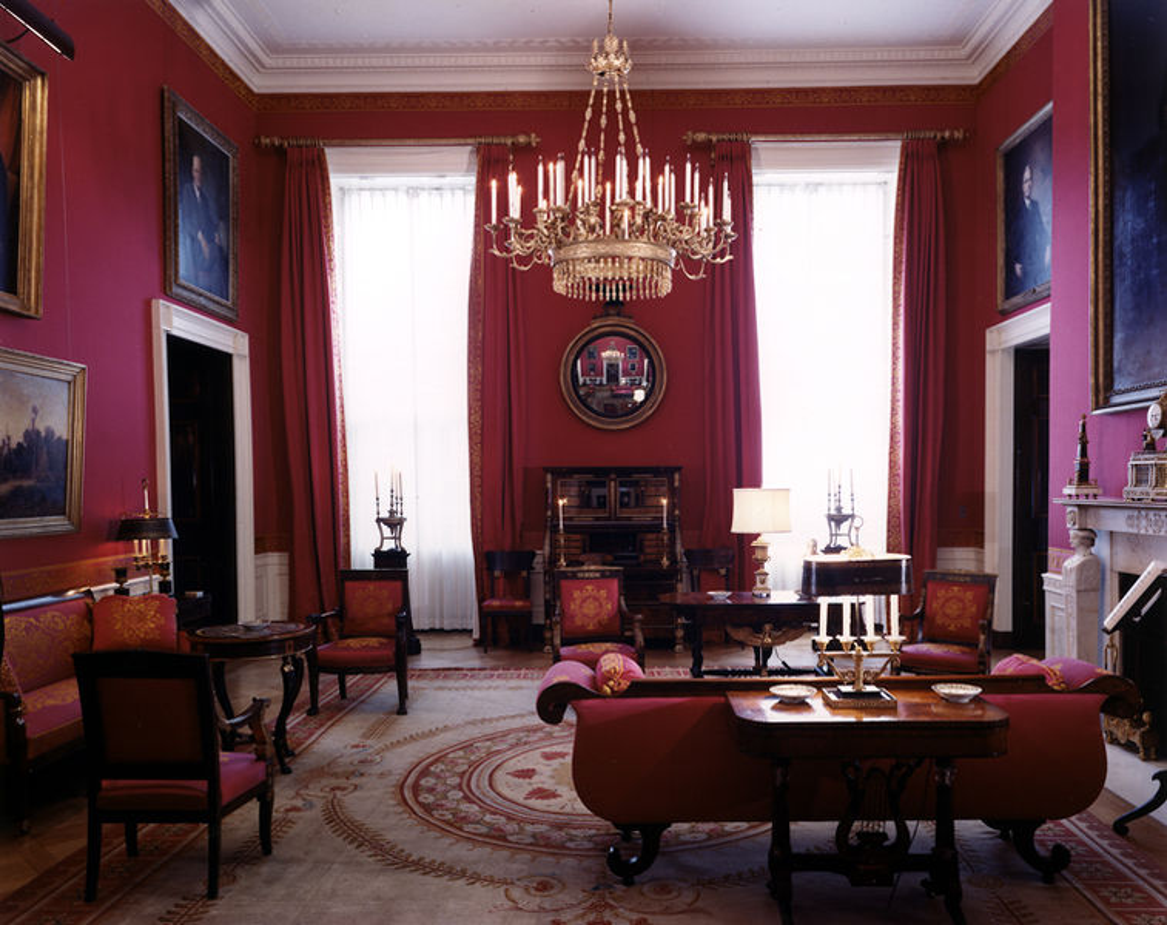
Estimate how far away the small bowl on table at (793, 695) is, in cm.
318.0
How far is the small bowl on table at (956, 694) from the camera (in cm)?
307.2
